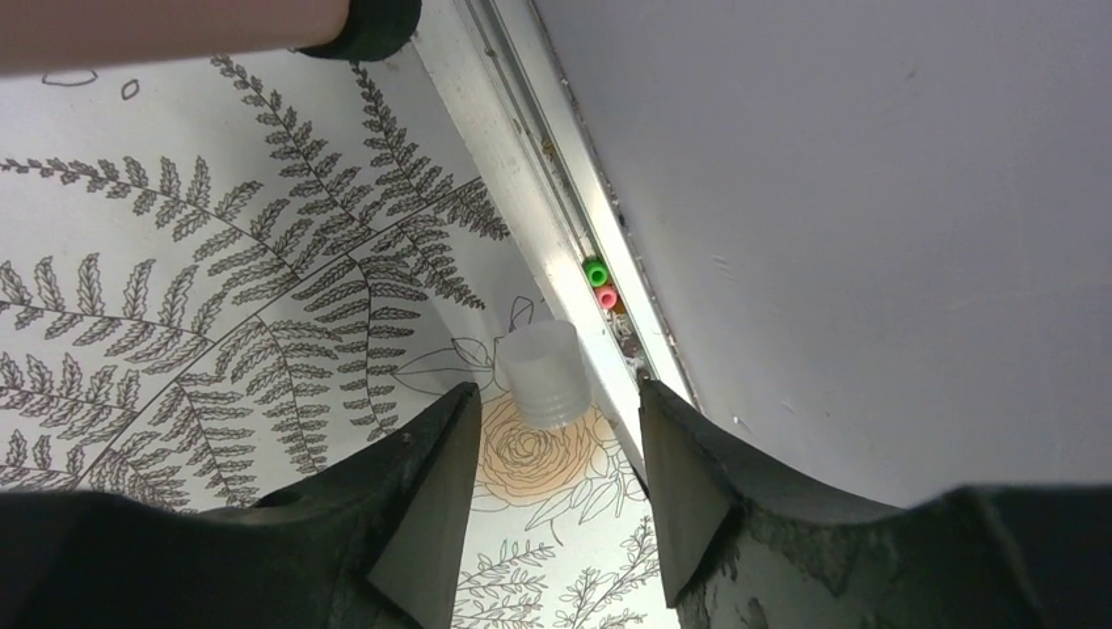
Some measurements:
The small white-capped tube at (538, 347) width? I'd put it at 1.9 cm.
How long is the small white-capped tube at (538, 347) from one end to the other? It's about 2.7 cm long.
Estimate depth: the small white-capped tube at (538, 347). Its depth is about 13.7 cm.
